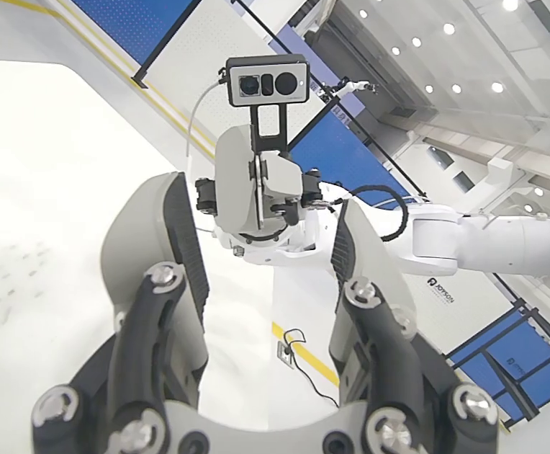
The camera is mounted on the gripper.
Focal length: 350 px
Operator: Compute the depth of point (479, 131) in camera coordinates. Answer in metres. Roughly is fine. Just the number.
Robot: 6.15
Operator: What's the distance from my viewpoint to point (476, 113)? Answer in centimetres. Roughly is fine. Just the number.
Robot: 614
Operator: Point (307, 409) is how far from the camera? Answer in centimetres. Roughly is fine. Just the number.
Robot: 171
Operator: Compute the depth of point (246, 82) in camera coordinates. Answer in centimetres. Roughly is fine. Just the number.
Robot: 27
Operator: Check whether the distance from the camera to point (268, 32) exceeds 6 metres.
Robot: no
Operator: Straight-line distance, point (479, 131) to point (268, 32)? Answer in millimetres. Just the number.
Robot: 5021
